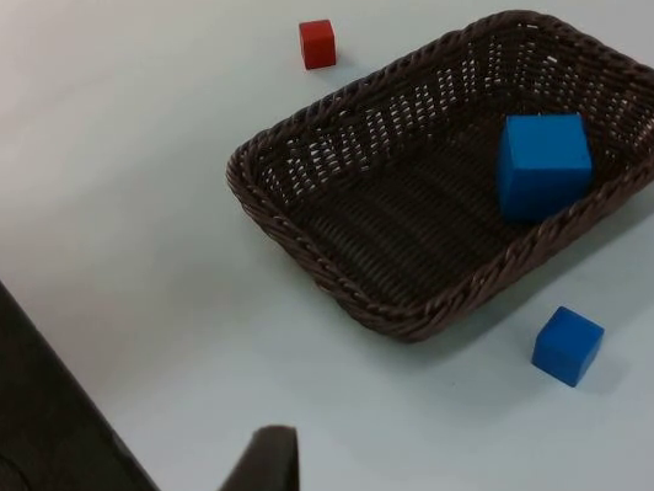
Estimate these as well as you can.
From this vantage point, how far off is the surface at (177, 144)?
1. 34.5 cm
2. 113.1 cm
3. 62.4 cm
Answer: 3
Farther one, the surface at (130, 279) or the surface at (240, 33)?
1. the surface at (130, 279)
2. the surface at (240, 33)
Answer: 2
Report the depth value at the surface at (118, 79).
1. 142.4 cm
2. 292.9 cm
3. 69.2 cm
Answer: 3
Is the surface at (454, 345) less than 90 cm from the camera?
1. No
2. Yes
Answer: 2
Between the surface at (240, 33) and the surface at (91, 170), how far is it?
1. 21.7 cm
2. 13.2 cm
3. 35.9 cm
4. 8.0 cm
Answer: 1
